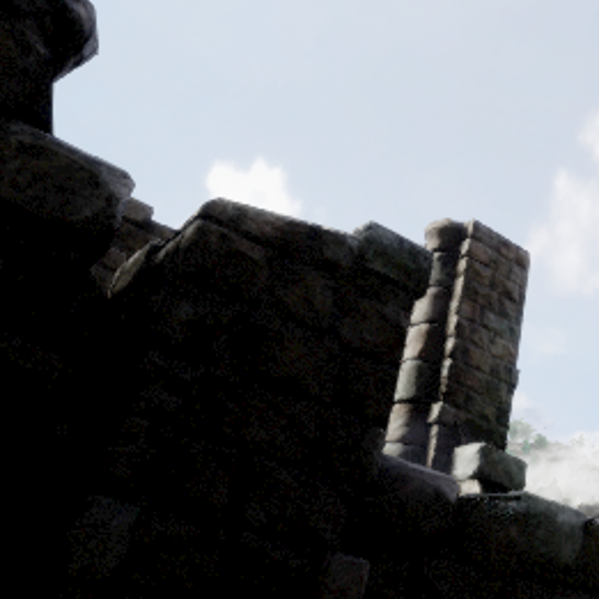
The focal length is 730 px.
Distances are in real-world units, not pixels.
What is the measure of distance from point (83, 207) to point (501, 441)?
8040 millimetres

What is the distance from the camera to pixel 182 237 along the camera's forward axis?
151 inches

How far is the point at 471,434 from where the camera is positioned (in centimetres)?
1001

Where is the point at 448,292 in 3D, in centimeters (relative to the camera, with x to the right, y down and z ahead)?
(233, -9, 1095)

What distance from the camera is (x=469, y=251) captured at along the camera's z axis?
10.9 meters

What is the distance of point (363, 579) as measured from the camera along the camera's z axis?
3604mm

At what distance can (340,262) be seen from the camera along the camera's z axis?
13.1ft

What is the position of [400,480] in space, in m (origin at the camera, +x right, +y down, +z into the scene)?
(0.62, 1.07, 4.26)

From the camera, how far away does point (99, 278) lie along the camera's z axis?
13.2 m

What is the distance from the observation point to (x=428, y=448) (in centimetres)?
987

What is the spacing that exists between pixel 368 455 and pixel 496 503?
1.55m

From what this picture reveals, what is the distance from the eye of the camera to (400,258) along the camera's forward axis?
414 cm

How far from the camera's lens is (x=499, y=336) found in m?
10.8

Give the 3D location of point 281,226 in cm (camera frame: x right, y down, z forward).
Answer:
(-6, -37, 387)
